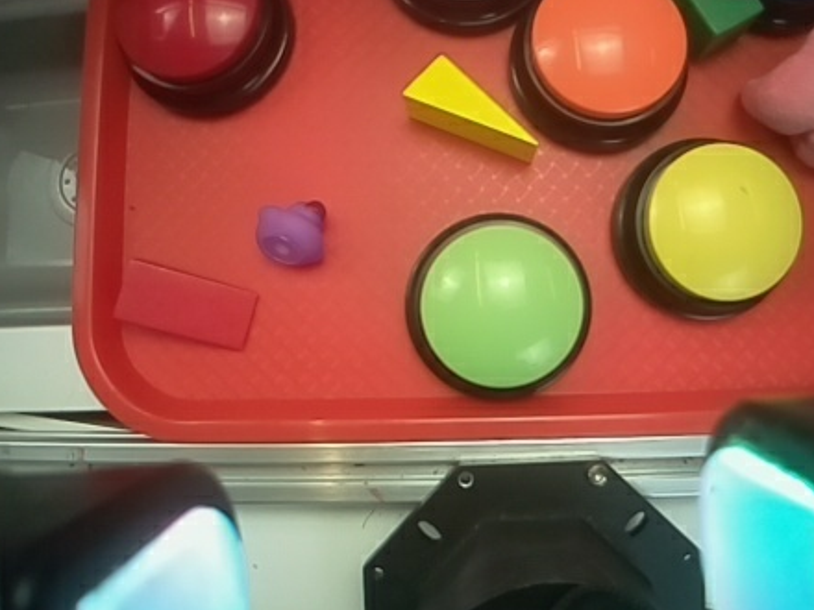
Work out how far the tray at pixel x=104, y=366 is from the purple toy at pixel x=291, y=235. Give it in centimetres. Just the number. 11.0
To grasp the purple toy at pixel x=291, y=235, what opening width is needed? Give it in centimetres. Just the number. 2.9
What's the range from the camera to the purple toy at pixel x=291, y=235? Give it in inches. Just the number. 10.6
